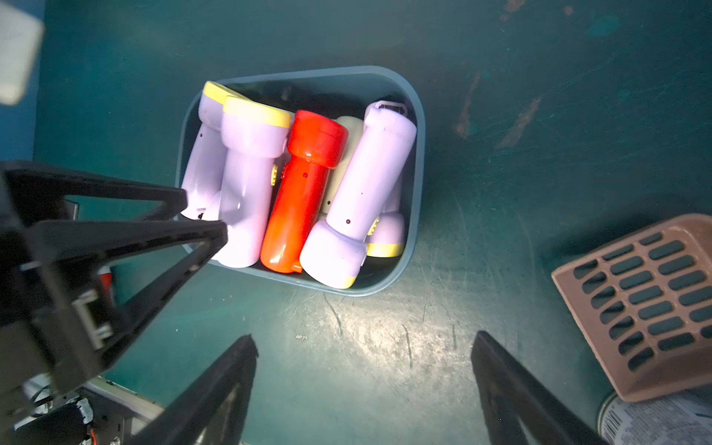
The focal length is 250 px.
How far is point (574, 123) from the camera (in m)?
0.20
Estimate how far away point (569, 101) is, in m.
0.20
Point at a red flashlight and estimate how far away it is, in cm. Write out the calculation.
Position in the image: (317, 138)
Edges: (276, 271), (324, 117)
Size in pixels = √((324 − 276)² + (271 − 117)²) = 161 px
Real size ≈ 11.9 cm
Depth = focal length × real size ÷ size in pixels = 250 × 11.9 ÷ 161 = 18.5 cm
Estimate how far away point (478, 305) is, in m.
0.22
